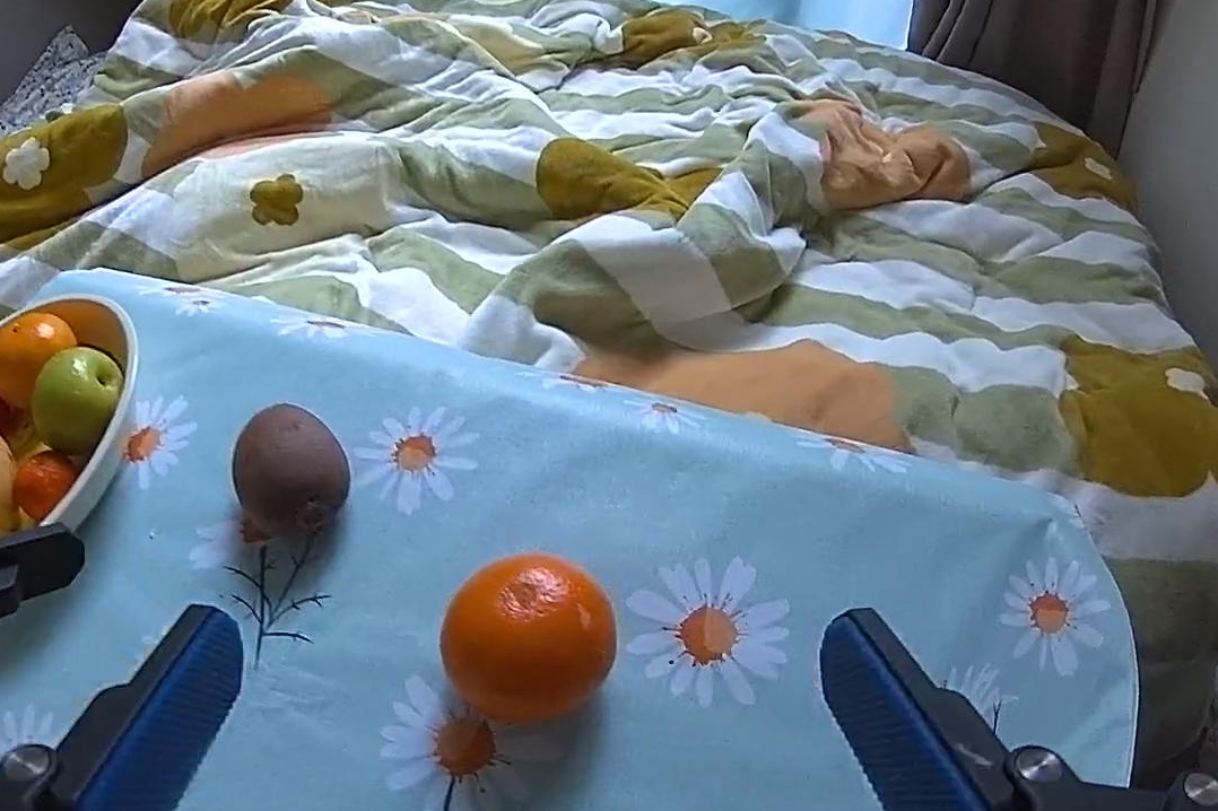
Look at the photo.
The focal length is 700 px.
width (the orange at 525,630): 5.6 centimetres
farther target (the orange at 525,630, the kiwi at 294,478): The kiwi
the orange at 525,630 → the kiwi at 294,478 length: 11.5 centimetres
